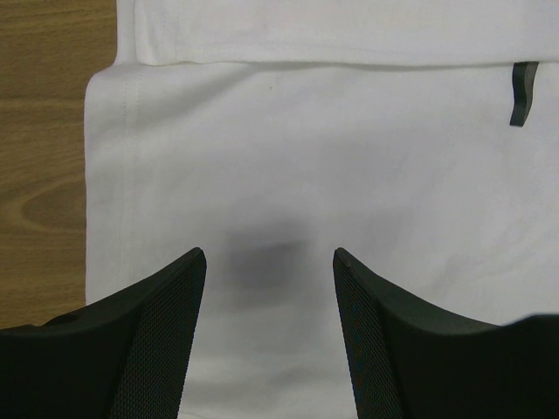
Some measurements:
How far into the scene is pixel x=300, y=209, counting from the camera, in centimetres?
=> 17.6
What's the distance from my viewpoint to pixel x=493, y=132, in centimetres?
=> 17.2
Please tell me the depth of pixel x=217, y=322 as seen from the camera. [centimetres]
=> 18.2
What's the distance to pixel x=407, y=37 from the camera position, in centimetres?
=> 16.7
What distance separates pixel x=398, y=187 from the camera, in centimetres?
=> 17.5
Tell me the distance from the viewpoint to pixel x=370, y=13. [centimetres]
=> 16.6
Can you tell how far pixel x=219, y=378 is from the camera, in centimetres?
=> 18.5
